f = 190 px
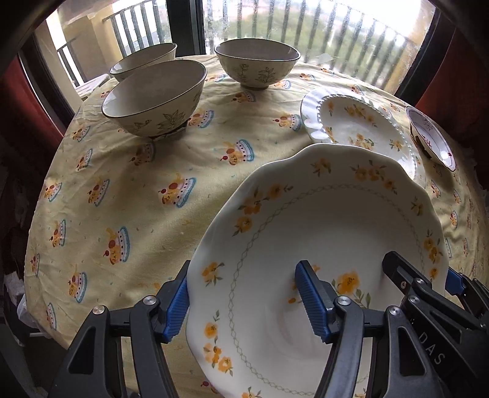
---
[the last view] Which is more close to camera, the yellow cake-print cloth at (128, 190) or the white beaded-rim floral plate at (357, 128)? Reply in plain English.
From the camera's viewpoint, the closer of the yellow cake-print cloth at (128, 190) and the white beaded-rim floral plate at (357, 128) is the yellow cake-print cloth.
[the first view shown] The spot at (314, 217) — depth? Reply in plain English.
The spot at (314, 217) has a depth from the camera of 12.8 centimeters.
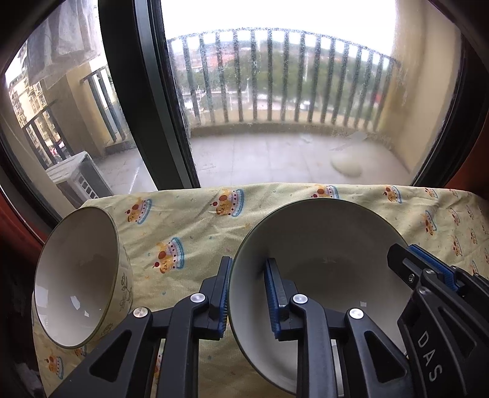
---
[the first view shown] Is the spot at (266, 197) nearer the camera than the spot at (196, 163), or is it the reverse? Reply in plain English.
Between the spot at (266, 197) and the spot at (196, 163), the one that comes first in depth is the spot at (266, 197).
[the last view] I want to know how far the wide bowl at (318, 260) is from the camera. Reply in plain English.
The image puts the wide bowl at (318, 260) at a depth of 13.0 centimeters.
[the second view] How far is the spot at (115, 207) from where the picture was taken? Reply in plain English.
Seen from the camera, the spot at (115, 207) lies at a depth of 21.1 centimeters.
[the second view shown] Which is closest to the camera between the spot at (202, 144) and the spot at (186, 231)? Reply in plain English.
Depth-wise, of the spot at (202, 144) and the spot at (186, 231), the nearer is the spot at (186, 231).
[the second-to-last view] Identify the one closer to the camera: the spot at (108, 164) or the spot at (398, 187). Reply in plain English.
Checking the spot at (108, 164) against the spot at (398, 187), the one with less depth is the spot at (398, 187).
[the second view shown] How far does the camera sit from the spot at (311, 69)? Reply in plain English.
In camera coordinates, the spot at (311, 69) has a depth of 25.5 centimeters.
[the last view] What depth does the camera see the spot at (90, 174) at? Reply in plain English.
The range from the camera to the spot at (90, 174) is 94.8 centimeters.
